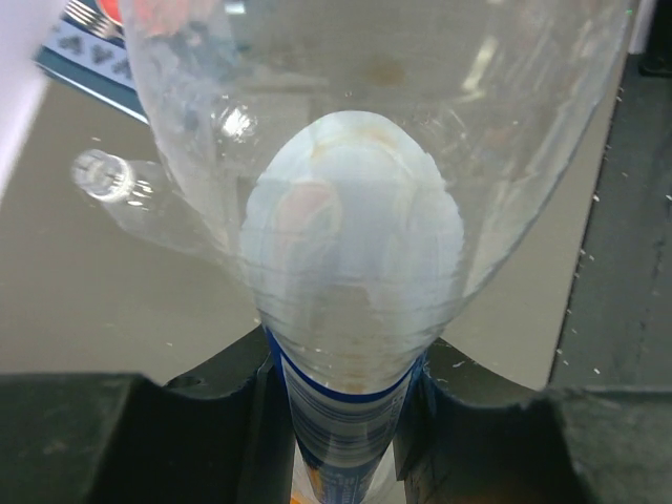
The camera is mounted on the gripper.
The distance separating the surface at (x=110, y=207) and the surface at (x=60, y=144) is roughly 364 millimeters.
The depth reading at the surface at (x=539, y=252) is 384 millimeters.
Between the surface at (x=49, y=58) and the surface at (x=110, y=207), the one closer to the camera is the surface at (x=110, y=207).
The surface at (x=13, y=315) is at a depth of 513 millimeters.
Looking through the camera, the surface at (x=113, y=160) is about 272 millimeters away.
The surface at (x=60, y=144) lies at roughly 548 millimeters from the camera.
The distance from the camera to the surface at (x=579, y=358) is 358 millimeters.
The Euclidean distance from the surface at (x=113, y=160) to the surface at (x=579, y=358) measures 402 millimeters.
